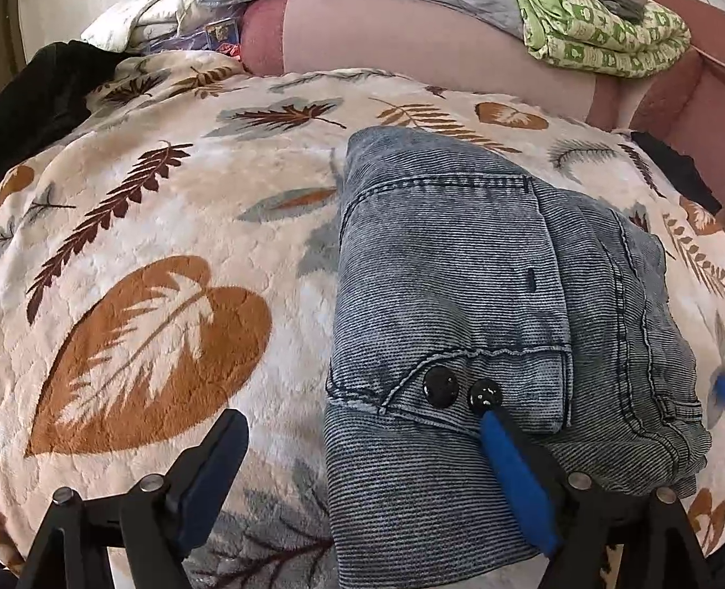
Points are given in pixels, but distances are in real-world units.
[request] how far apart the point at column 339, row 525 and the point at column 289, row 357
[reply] 9 cm
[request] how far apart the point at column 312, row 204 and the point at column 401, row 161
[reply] 9 cm
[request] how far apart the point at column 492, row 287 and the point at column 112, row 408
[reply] 18 cm
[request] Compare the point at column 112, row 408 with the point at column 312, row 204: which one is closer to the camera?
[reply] the point at column 112, row 408
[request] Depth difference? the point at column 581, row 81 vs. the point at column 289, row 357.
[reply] 33 cm
